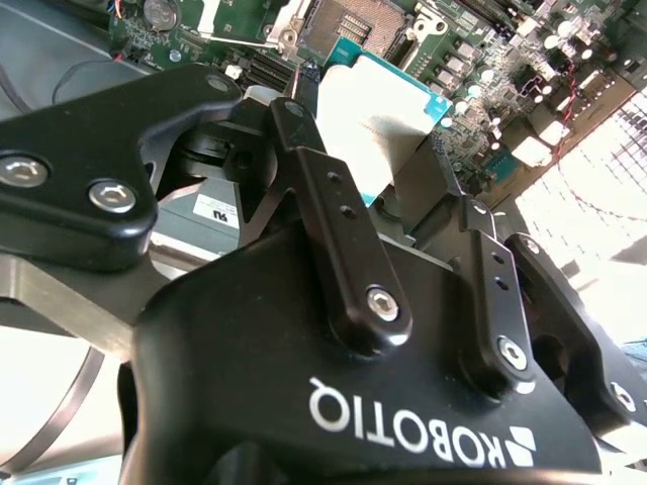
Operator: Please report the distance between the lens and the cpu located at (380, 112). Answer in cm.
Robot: 13.9 centimetres.
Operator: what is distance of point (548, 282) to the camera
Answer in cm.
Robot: 10.2 centimetres.
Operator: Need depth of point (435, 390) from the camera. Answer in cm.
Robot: 6.3 centimetres.
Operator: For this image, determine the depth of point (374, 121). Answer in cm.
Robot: 14.0 centimetres.
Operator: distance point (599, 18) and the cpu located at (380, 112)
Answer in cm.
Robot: 20.8 centimetres.
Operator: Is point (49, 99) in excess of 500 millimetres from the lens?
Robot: No.
